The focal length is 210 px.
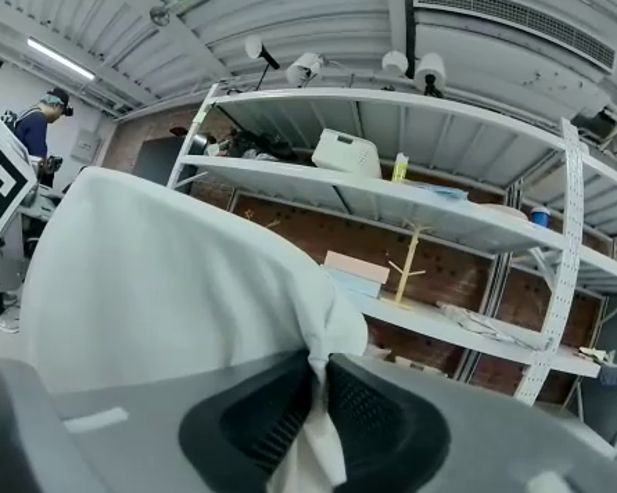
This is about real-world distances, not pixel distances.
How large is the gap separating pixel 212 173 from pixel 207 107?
432mm

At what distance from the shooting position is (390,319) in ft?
2.091

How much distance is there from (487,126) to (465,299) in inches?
37.80

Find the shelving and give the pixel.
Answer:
(562,274)

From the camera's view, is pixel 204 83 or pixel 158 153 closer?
pixel 158 153

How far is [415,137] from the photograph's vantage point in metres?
0.934

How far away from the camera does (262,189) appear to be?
1.373 m

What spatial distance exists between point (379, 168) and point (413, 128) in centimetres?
29.8

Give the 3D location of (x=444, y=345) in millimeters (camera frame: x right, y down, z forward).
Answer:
(825, 608, 1060)

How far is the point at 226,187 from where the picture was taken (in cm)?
179.7

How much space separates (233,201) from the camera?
166.7cm

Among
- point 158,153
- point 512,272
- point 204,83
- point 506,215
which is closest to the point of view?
point 506,215

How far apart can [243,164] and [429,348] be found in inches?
57.55

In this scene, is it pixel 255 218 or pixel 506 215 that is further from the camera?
pixel 255 218

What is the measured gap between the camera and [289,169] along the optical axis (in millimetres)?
837

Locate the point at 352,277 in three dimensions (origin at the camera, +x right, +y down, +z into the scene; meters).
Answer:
(0.159, 0.113, 0.738)

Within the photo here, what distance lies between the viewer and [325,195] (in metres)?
1.081

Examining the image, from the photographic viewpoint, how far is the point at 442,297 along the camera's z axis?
3.648 ft
